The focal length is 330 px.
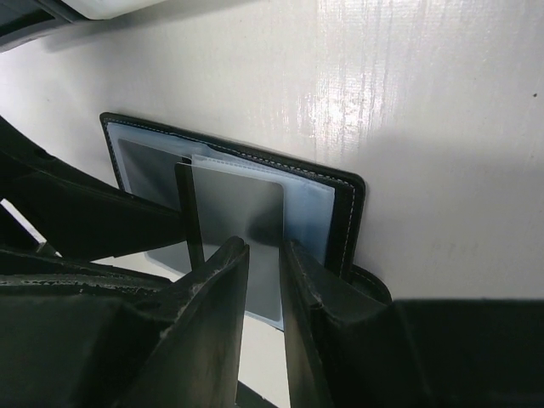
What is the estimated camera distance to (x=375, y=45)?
0.324 feet

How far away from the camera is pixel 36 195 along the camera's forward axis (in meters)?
0.164

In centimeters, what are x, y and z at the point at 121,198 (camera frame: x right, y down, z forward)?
(-7.7, -0.2, 17.2)

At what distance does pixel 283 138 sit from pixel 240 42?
0.039m

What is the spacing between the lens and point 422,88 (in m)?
0.097

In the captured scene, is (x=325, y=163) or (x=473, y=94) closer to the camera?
(x=473, y=94)

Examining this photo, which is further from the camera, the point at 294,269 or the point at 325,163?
the point at 325,163

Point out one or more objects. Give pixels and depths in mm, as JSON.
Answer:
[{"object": "pale grey card", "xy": [238, 204], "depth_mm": 157}]

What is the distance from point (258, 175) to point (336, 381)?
0.337 feet

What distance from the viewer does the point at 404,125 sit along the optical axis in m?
0.105

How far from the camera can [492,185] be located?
0.098 meters

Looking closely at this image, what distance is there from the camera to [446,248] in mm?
115

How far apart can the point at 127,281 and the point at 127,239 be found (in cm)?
5.3

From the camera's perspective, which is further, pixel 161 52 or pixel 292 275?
pixel 161 52

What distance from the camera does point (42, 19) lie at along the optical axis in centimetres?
13.4

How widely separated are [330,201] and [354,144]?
25mm

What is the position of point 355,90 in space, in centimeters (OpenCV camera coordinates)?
(2.8, -3.6, 10.8)

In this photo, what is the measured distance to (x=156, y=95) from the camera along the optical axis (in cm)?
16.7
